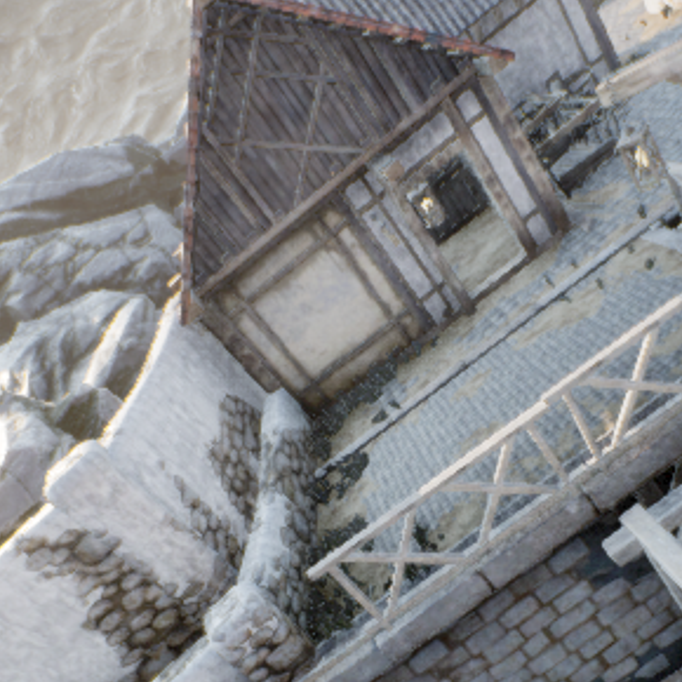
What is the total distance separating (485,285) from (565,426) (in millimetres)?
4973

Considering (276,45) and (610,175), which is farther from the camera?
(610,175)

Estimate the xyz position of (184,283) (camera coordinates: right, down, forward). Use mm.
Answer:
(-2219, -708, 11750)

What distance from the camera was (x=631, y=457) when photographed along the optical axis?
7.65 metres

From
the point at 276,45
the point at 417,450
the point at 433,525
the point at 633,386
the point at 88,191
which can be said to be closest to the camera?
the point at 633,386

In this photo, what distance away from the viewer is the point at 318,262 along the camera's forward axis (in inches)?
507

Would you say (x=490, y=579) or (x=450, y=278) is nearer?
(x=490, y=579)

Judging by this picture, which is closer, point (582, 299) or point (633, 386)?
point (633, 386)

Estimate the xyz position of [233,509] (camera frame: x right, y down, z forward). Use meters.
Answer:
(-1.43, 2.32, 10.15)

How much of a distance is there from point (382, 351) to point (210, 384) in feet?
10.1

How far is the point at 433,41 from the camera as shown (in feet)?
37.3

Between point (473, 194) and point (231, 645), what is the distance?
11888 millimetres

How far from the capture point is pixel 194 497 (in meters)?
9.49

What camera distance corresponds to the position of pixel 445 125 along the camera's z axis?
41.3ft

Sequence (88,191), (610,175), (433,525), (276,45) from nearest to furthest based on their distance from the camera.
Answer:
(433,525), (276,45), (610,175), (88,191)

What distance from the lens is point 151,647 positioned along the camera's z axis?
8.88 meters

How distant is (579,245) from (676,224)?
1.67 metres

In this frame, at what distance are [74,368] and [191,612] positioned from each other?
46.8ft

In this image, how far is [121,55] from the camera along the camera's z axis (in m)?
78.7

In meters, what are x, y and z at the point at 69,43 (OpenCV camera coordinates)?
(-26.61, -28.38, 87.76)

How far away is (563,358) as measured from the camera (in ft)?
33.3

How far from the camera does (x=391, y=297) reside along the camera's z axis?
13200mm

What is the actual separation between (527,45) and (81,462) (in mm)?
13923
